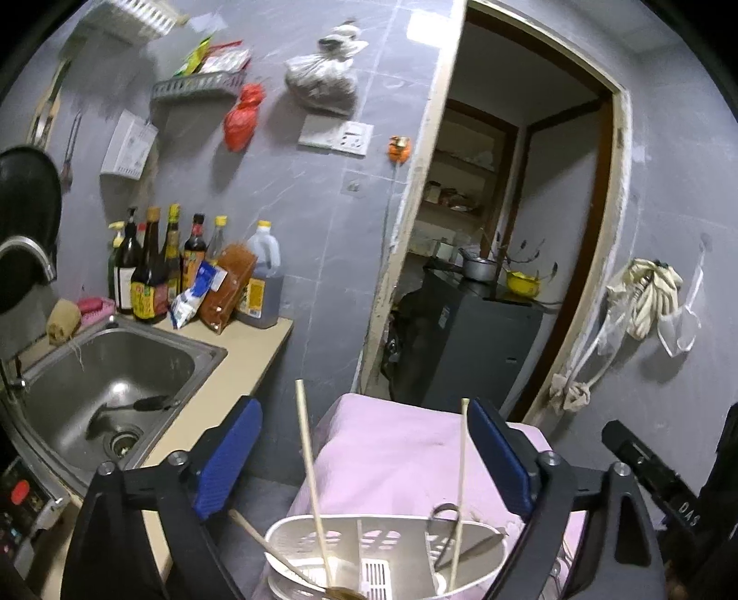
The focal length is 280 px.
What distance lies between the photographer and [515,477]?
67 mm

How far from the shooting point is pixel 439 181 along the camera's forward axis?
181.7 cm

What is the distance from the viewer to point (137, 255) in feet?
1.599

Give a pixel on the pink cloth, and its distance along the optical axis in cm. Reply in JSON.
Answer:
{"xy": [401, 453], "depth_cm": 39.8}

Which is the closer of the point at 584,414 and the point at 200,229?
the point at 200,229

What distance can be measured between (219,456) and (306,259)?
66.2 cm

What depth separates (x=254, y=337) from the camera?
24.32 inches

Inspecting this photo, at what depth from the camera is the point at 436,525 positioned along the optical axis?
18.6 centimetres

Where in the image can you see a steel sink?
(102, 383)

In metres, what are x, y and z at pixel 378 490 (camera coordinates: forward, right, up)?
(0.323, 0.018, -0.220)

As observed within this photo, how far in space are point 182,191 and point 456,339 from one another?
3.753 ft

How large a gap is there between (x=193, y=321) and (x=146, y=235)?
0.784 feet

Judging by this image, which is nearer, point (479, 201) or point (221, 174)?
point (221, 174)

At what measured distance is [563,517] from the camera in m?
0.044

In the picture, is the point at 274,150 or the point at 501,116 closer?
the point at 274,150

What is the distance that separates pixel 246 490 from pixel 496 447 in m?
1.162

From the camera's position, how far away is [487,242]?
183.1 cm

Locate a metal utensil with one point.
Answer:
(445,507)

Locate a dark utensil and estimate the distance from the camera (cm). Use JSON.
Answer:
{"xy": [139, 406], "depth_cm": 34.1}

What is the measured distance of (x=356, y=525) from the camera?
182mm

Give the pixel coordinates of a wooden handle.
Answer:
[258,536]

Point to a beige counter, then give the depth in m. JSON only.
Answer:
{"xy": [240, 369], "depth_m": 0.490}

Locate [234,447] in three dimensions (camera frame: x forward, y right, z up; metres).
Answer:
(0.085, -0.046, -0.044)
